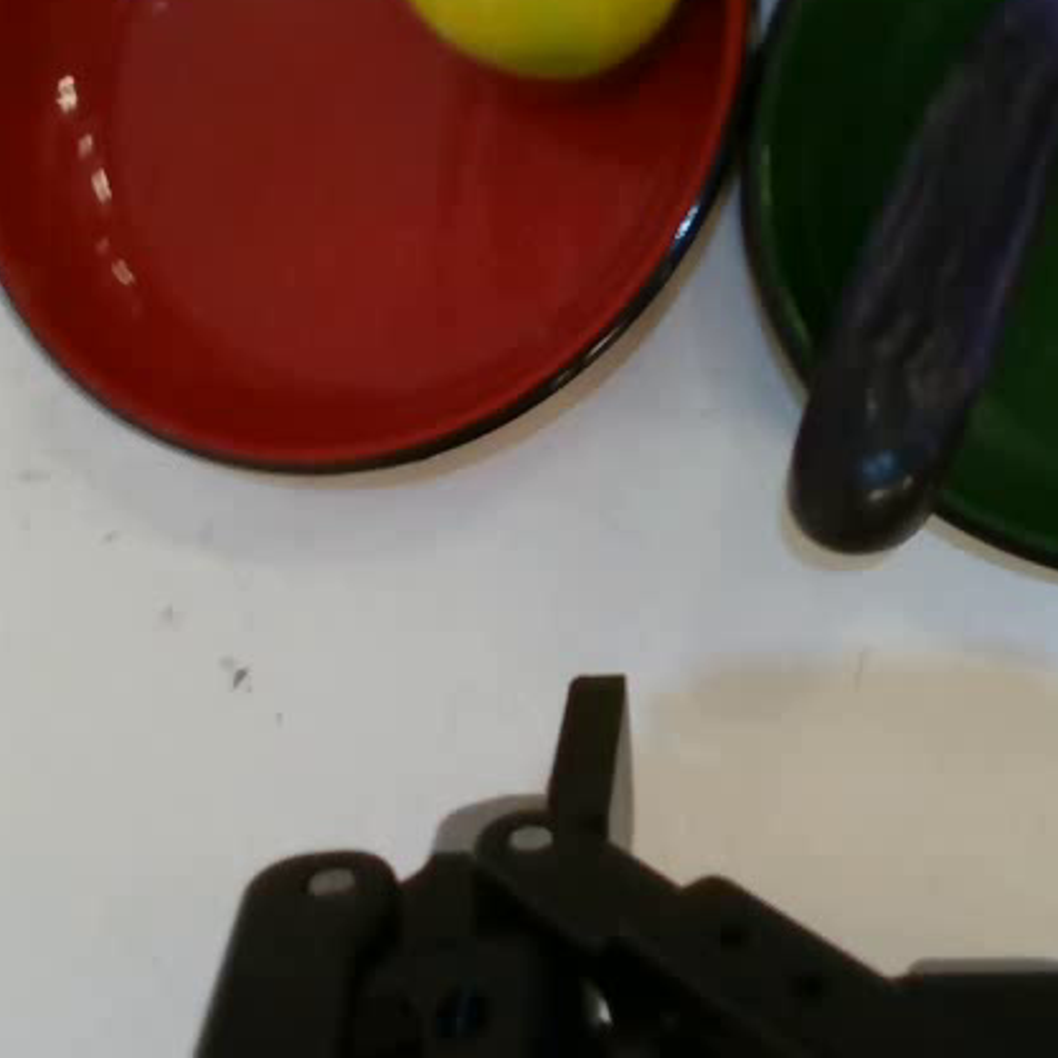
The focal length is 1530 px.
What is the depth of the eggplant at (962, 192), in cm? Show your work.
Real size ≈ 3.5 cm
Edges: (900, 167), (1034, 223)
Size in pixels = √((1034 − 900)² + (223 − 167)²) = 145 px
Distance from the camera = focal length × real size ÷ size in pixels = 1530 × 3.5 ÷ 145 = 36.9 cm
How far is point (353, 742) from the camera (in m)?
0.454
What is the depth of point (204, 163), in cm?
48.4
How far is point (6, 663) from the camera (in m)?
0.484
